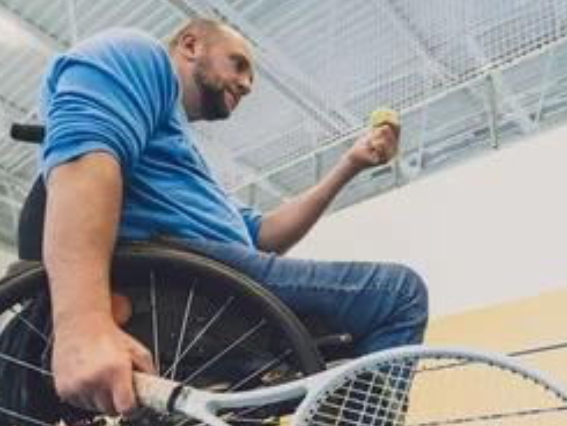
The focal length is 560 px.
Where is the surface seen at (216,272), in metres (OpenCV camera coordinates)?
(-0.09, 0.10, 0.91)

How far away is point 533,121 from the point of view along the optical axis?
6.08m

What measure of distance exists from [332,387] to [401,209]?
10.0ft

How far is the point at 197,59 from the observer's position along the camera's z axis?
4.67ft

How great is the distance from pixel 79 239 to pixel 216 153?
6.21 metres

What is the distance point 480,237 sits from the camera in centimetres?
319

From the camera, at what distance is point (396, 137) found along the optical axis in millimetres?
1433

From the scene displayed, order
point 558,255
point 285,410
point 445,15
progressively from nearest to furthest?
point 285,410
point 558,255
point 445,15

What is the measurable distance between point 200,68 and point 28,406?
797 millimetres

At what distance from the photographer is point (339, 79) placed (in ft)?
19.7

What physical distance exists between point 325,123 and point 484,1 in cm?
210

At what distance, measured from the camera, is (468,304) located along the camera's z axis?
121 inches

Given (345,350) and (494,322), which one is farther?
(494,322)

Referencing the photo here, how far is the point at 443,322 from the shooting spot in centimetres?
314

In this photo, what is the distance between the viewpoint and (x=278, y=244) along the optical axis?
1.53 m

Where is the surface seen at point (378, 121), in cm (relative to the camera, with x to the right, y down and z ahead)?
(25, -22, 141)

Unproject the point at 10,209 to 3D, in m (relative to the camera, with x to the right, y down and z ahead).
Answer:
(-4.07, 0.04, 10.20)

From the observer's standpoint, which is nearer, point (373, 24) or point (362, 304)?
point (362, 304)

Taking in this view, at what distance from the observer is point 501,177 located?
125 inches

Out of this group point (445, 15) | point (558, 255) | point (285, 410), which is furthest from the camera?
point (445, 15)

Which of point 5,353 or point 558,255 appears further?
point 558,255

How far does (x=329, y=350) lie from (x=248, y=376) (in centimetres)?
14

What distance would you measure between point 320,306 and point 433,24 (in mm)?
5119
